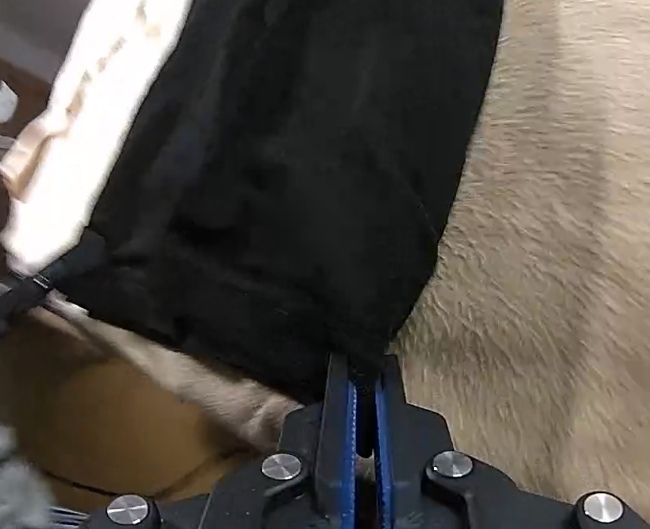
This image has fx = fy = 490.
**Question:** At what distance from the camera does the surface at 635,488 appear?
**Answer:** 8.3 cm.

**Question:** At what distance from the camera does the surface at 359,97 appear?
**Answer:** 14.5 cm.

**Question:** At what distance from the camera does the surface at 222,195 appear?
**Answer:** 17.5 cm.

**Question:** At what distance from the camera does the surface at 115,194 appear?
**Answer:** 22.9 cm.

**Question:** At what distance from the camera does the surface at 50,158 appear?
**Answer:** 36.7 cm.

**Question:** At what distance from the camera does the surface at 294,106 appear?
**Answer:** 16.5 cm.

